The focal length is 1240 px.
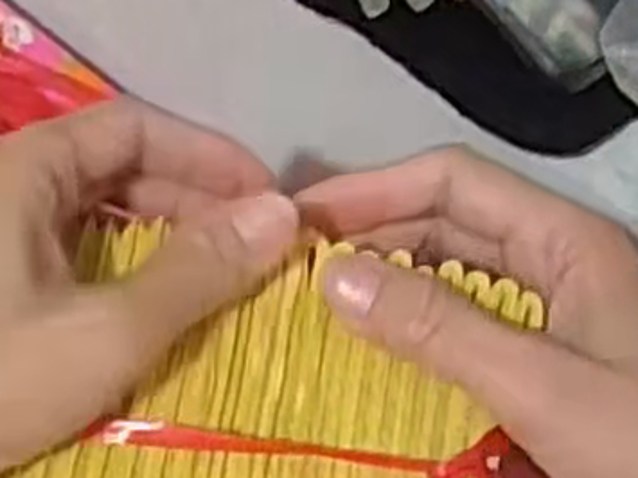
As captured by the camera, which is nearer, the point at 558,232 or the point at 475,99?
the point at 558,232

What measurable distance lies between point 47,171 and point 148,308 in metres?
0.044

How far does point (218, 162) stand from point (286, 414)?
7.1 cm

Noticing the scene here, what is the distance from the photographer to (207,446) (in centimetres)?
30.4

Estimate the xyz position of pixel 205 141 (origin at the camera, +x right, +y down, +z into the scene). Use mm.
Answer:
(-30, -26, 331)

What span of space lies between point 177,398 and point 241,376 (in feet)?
0.057

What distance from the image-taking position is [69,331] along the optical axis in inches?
10.70

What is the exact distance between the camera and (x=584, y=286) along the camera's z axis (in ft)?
1.042

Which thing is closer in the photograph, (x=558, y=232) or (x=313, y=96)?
(x=558, y=232)

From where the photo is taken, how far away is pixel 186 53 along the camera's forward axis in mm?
544

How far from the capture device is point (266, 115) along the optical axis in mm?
536

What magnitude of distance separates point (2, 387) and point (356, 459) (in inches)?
3.57

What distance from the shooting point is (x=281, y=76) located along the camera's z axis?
1.748 ft

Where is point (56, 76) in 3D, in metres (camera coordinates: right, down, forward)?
(-0.115, -0.071, 0.537)

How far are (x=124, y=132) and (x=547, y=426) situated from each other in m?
0.126

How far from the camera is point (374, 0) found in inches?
15.10

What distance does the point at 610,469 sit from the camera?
0.961 feet

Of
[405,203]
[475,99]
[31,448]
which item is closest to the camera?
[31,448]

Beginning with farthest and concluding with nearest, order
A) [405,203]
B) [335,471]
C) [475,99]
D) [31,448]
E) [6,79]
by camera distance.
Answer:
[6,79] → [475,99] → [405,203] → [335,471] → [31,448]

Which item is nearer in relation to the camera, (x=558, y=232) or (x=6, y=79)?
(x=558, y=232)

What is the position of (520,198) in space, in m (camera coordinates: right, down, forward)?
(0.053, -0.011, 0.333)

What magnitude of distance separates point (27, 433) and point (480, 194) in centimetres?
13.8

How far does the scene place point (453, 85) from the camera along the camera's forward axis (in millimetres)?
380
